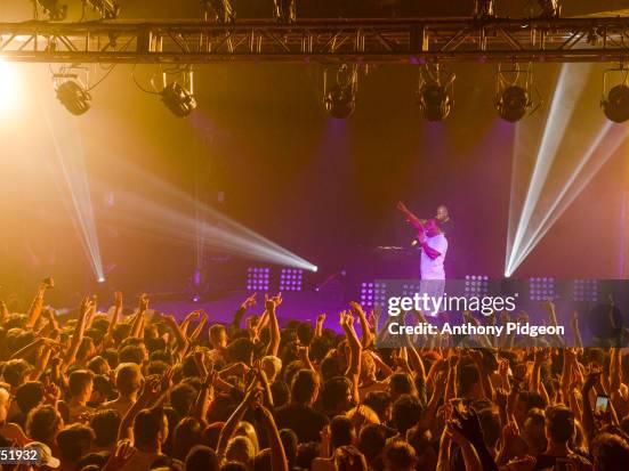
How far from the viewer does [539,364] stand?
13.6ft

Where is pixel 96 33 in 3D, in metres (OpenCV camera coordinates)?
(-2.53, -2.34, 7.15)

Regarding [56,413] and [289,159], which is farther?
[289,159]

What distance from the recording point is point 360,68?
1079 centimetres

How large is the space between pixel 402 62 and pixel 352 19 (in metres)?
0.72

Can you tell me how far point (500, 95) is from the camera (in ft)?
22.4

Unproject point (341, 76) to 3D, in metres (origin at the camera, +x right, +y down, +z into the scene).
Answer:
(0.49, -2.83, 11.02)

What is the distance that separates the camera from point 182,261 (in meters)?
12.6

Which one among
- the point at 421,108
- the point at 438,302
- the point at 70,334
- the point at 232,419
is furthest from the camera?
the point at 438,302

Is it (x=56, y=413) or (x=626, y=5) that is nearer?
(x=56, y=413)

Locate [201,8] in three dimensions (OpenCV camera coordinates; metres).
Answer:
(-1.53, -3.08, 8.37)

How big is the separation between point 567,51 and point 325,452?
5245 mm

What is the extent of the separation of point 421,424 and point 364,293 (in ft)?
27.9

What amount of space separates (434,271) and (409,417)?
23.1 feet

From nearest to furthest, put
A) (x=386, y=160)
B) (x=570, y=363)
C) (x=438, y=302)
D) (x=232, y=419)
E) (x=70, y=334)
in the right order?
(x=232, y=419) → (x=570, y=363) → (x=70, y=334) → (x=438, y=302) → (x=386, y=160)

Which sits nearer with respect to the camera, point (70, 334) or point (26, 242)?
point (70, 334)

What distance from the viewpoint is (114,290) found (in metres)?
11.6

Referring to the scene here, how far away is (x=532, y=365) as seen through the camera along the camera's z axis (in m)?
4.37

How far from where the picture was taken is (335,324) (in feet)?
34.0

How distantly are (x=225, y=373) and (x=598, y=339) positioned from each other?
17.1ft

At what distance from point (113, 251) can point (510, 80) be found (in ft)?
26.2

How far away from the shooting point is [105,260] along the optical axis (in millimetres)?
11919

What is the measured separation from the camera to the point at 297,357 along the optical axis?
4.77 m
